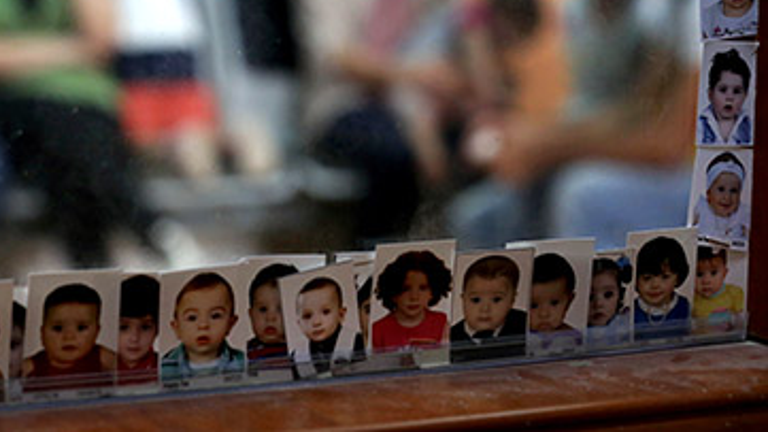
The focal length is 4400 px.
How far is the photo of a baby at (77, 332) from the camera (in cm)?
195.9
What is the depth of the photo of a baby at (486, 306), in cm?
202.8
